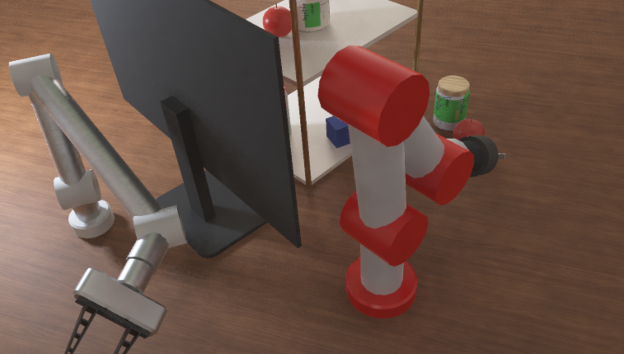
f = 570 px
* **estimated 3D distance, the monitor near (206, 107) to the block near (337, 132):** 416mm
* **the monitor near (206, 107) camera depth:** 919mm
* **real distance point (38, 61) to the jar near (451, 101):** 840mm
* **camera proximity point (343, 112) vs the block near (337, 132):** point (343, 112)
* **camera-to-jar near (451, 101) distance:** 1272mm
* **camera depth of point (84, 217):** 1129mm
